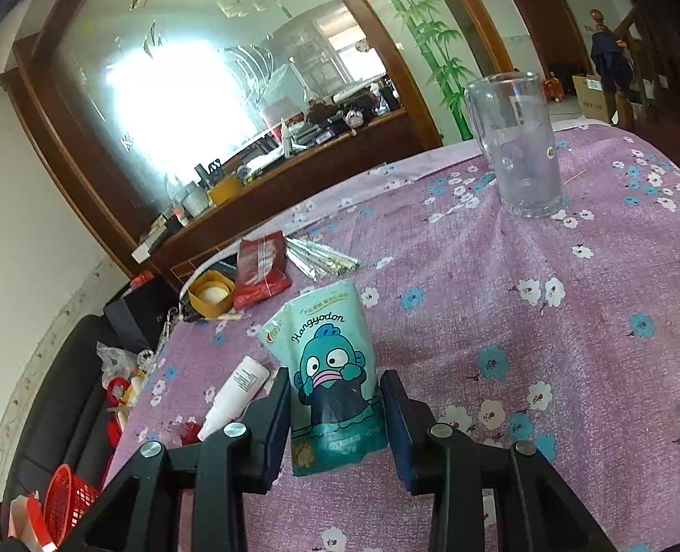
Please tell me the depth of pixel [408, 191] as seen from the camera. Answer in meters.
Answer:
0.435
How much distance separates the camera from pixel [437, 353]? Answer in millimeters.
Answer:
204
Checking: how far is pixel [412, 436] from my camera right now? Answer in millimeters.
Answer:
72
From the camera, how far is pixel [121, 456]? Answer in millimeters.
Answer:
267
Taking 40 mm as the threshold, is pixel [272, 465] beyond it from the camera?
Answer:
Yes.
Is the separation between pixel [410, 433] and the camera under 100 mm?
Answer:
Yes.
